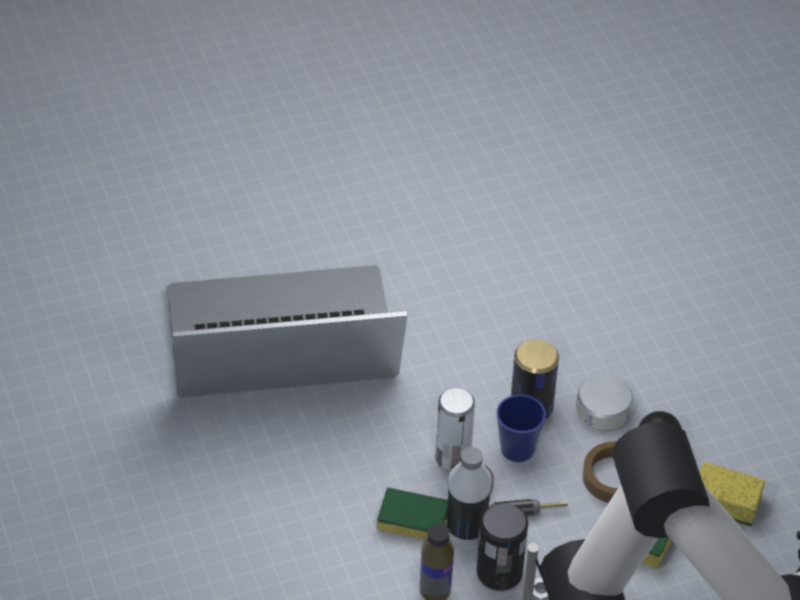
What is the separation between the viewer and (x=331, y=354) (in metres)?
3.24

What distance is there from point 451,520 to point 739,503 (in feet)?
1.36

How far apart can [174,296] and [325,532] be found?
0.51 metres

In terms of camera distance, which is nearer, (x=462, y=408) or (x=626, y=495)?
(x=626, y=495)

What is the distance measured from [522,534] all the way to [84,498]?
64.8cm

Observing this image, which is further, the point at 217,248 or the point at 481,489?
the point at 217,248

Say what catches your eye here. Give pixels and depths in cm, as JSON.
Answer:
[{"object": "bottle", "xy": [467, 497], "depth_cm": 305.1}, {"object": "sponge", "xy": [734, 491], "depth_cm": 316.0}]

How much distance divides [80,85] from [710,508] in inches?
60.30

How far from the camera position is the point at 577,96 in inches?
148.88

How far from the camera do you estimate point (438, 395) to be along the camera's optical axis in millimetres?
3323

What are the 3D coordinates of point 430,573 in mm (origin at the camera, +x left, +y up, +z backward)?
(-42, -375, -3021)

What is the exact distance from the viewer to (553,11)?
12.901 feet

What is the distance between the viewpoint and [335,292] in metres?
3.44

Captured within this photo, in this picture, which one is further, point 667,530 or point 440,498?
point 440,498

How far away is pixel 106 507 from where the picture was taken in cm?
316.8

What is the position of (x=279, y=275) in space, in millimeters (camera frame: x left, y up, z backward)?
(190, 39, -3467)

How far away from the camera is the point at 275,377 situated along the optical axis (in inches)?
129.44

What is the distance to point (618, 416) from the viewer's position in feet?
10.70
